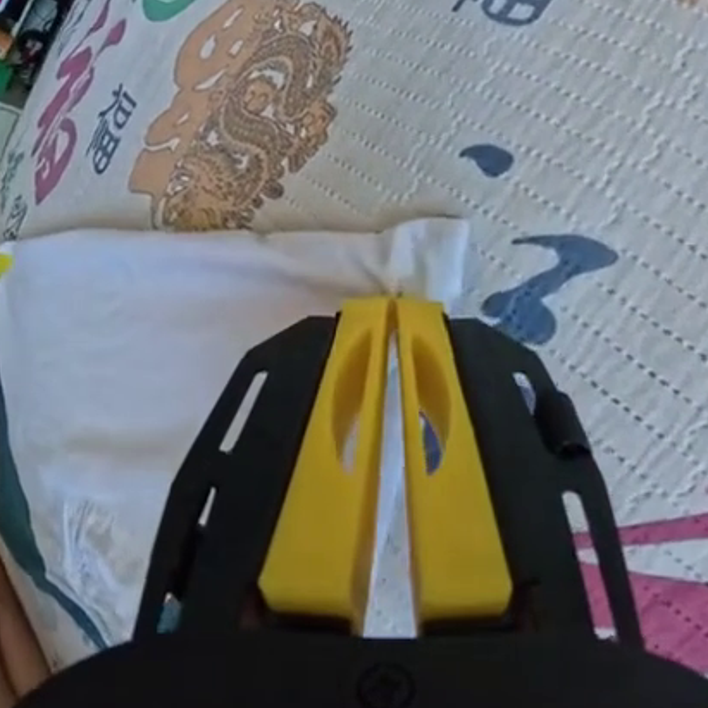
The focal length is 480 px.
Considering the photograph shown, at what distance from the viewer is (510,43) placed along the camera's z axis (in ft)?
0.48

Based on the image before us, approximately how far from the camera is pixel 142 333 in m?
0.26

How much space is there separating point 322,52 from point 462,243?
123 mm

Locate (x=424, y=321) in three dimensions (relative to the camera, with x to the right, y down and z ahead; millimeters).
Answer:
(16, -7, 109)

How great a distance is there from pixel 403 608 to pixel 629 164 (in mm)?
164

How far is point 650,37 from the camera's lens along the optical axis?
118 mm

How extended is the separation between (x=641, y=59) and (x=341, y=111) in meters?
0.12

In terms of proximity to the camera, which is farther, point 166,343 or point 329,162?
point 166,343

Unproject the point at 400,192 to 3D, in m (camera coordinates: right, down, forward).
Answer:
(0.016, -0.059, 0.169)

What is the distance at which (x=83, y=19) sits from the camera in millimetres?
418

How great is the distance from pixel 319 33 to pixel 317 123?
0.174 ft

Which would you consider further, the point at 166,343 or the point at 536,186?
the point at 166,343

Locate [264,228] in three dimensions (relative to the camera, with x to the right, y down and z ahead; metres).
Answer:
(-0.040, -0.055, 0.207)

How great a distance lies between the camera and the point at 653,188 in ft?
0.39

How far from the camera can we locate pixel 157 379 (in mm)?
246

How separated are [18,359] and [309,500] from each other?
42.6 cm

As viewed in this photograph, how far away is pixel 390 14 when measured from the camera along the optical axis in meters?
0.18

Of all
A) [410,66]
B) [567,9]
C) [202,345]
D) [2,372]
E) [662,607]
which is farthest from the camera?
[2,372]

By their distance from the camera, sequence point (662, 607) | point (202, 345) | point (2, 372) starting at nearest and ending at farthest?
point (662, 607), point (202, 345), point (2, 372)

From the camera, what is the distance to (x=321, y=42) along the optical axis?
0.655 ft

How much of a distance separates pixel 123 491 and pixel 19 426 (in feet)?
0.65

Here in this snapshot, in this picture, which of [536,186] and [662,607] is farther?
[536,186]

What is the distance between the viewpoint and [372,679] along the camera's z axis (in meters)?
0.05
